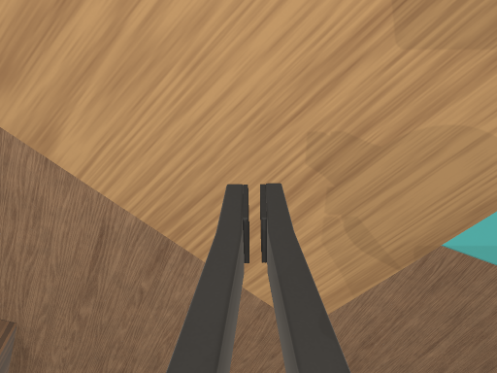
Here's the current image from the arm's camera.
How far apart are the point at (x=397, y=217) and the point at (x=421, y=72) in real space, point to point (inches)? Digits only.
3.4
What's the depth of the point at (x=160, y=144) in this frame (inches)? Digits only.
8.4
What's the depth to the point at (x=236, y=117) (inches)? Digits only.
8.0
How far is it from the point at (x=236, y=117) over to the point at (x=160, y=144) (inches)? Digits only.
1.7
